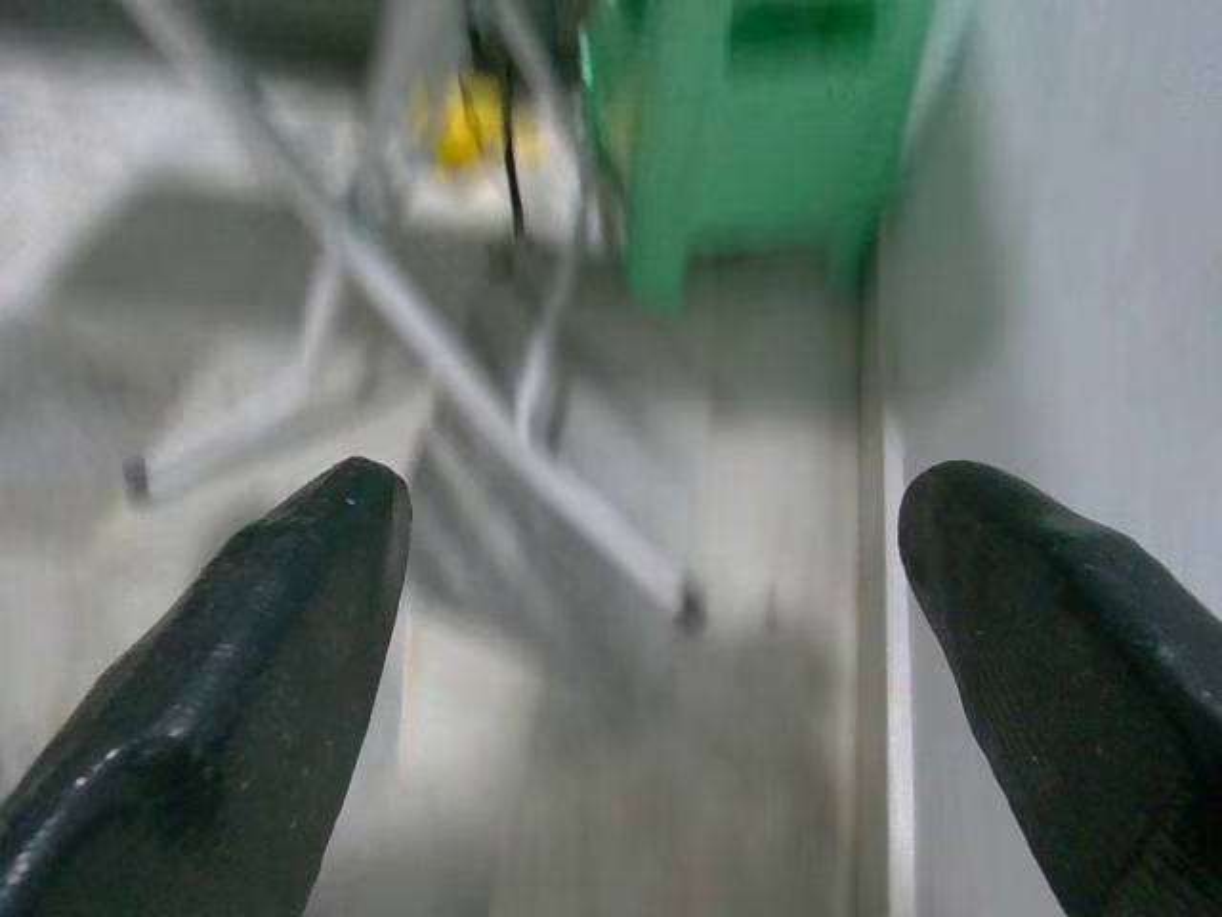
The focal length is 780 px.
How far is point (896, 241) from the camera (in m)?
0.864
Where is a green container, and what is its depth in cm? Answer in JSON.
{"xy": [762, 115], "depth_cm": 83.8}
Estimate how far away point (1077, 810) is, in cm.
6.8
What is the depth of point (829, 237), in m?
0.971
